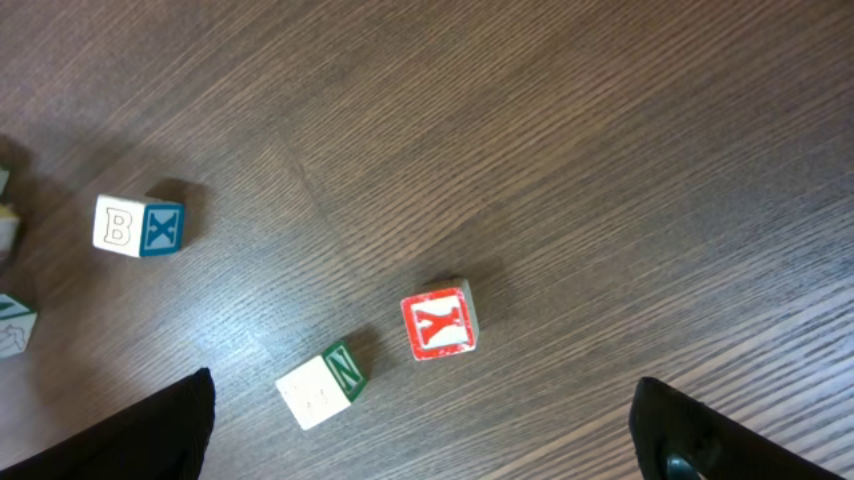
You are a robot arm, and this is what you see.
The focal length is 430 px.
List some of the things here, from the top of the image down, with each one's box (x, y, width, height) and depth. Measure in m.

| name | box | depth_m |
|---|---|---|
| white toy block | [93, 195, 91, 62] | 0.230 |
| blue letter block | [140, 204, 44, 53] | 0.241 |
| red letter block | [402, 279, 77, 81] | 0.199 |
| white toy block | [276, 340, 91, 91] | 0.212 |

